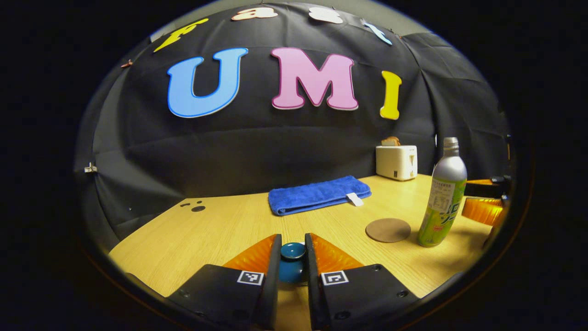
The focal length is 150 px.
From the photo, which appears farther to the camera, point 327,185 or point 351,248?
point 327,185

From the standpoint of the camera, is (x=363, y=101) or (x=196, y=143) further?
(x=363, y=101)

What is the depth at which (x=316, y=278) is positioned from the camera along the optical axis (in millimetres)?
64

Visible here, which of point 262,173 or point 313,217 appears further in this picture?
point 262,173

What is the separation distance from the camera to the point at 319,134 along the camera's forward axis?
1.668 feet

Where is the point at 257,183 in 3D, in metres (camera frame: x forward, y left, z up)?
(0.527, 0.129, -0.056)

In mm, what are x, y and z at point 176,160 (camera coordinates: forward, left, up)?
(424, 439, 39)

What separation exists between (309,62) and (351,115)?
0.951 feet

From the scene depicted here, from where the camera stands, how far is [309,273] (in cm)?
7.1

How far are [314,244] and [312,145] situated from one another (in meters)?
0.439

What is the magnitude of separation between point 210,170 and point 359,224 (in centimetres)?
50.1

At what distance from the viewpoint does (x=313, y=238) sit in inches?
5.15

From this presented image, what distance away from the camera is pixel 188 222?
30.6 cm

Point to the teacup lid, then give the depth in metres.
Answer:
(292, 262), 0.104 metres

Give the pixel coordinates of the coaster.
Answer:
[388, 230]

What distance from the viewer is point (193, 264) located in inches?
5.81

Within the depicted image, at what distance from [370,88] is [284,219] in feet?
2.169

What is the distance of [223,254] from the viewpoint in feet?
0.636

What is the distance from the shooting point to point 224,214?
0.374 m
